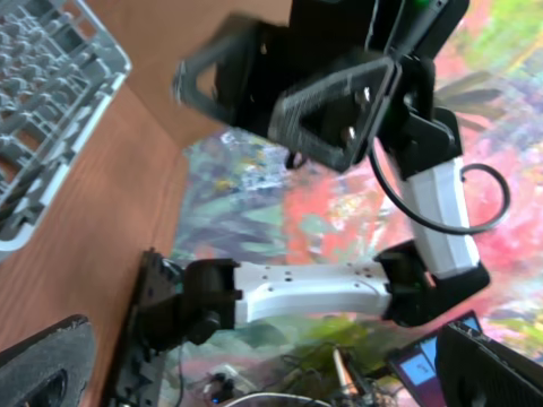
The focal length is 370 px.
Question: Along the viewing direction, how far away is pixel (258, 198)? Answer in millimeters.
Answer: 914 millimeters

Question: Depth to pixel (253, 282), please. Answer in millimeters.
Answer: 446 millimeters

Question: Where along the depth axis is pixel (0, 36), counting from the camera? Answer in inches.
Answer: 18.5 inches

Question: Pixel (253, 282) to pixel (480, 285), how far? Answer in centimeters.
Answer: 26.4 centimeters

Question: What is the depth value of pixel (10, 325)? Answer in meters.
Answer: 0.357 meters

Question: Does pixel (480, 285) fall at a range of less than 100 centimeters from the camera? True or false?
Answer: true

